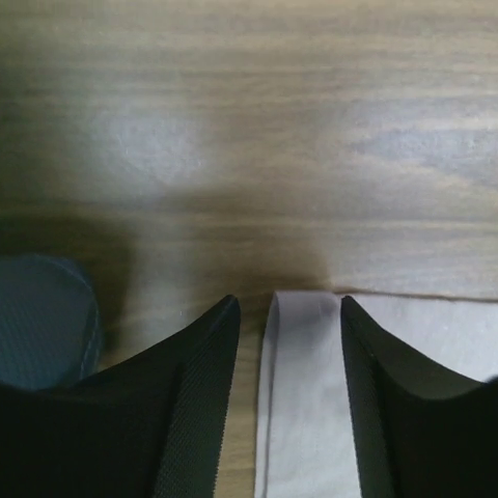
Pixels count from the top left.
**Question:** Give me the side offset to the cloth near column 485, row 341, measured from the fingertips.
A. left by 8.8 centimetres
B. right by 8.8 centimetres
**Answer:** B

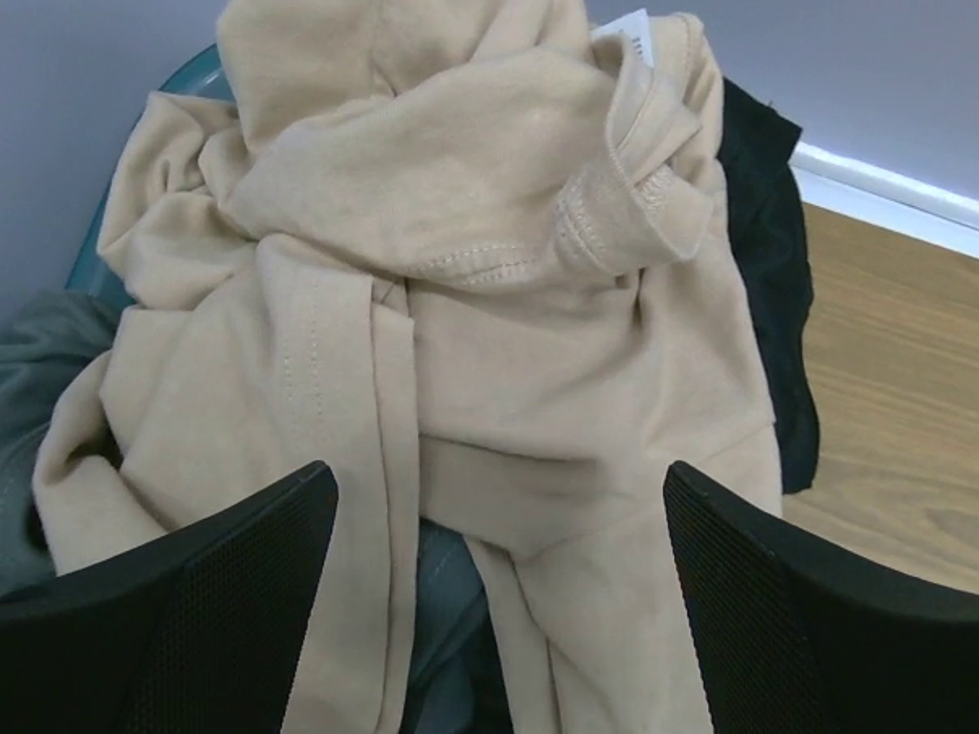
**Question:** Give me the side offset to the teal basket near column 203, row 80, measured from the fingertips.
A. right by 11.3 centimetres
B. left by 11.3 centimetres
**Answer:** B

